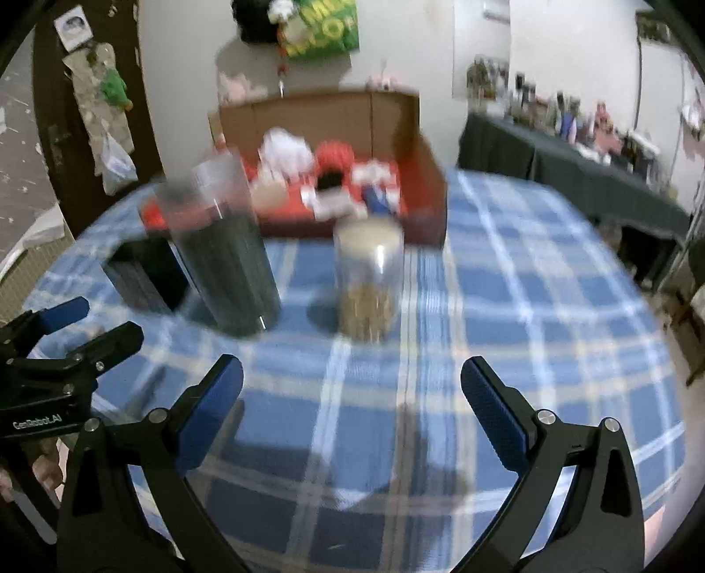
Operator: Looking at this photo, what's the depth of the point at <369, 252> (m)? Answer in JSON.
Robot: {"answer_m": 0.145}
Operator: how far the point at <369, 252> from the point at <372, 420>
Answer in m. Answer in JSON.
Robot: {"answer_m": 0.100}
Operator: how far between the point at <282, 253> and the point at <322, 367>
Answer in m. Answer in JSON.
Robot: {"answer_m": 0.127}
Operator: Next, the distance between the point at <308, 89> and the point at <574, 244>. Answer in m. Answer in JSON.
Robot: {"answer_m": 1.302}
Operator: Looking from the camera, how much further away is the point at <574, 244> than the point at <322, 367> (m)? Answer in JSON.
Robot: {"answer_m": 0.088}
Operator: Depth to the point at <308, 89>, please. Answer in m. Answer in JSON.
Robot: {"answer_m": 1.079}
